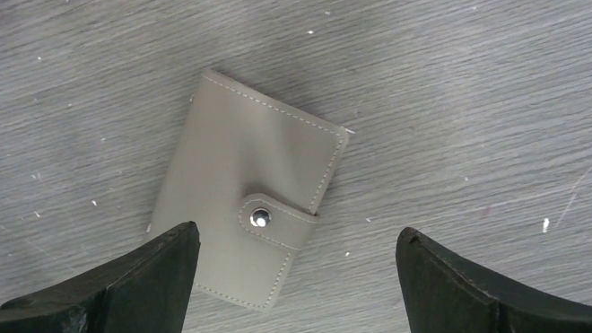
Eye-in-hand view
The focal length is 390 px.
Quick check: fingertips to the grey fold-over card holder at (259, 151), along the approach axis, how far?
(A) 60 mm
(B) 122 mm
Answer: A
How much left-right adjustment before the fingers are lined up with the grey fold-over card holder?
Answer: 19 mm to the left.
